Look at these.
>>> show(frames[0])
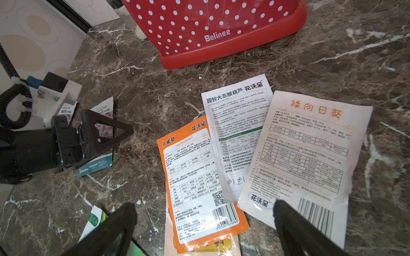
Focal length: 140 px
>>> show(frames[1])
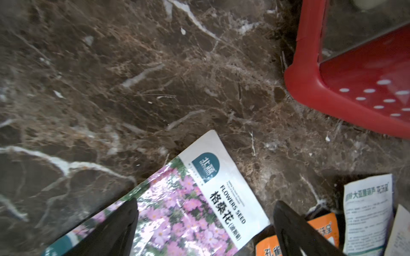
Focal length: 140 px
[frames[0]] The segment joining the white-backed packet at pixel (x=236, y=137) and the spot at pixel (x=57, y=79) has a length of 30.4 centimeters.
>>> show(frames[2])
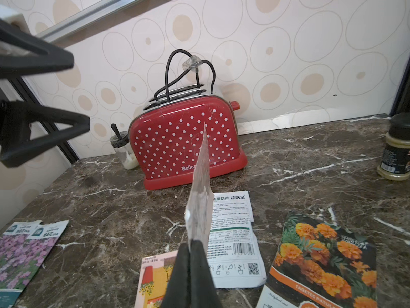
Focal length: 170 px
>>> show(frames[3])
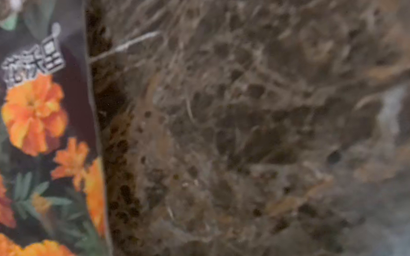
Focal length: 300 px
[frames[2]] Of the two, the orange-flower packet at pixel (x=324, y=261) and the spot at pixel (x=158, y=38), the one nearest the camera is the orange-flower packet at pixel (x=324, y=261).
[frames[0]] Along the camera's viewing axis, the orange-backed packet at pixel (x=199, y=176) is 22.2 centimeters out.
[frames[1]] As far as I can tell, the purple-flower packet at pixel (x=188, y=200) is 13.8 centimeters from the camera.
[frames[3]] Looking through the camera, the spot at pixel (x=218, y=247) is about 8.4 centimeters away.
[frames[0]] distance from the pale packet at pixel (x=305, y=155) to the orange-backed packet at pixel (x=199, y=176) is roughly 14.7 centimeters
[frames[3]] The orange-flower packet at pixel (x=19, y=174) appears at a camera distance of 8.9 centimeters.
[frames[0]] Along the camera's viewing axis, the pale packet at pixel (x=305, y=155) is 18.3 centimeters out.
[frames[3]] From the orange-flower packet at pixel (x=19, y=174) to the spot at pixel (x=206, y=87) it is 6.6 centimeters.
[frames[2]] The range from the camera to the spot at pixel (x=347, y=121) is 50.5 centimeters.
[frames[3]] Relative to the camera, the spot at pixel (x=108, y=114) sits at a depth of 8.7 centimeters.
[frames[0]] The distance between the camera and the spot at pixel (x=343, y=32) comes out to 21.9 centimeters.
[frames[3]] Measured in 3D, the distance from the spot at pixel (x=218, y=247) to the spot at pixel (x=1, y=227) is 7.8 centimeters.
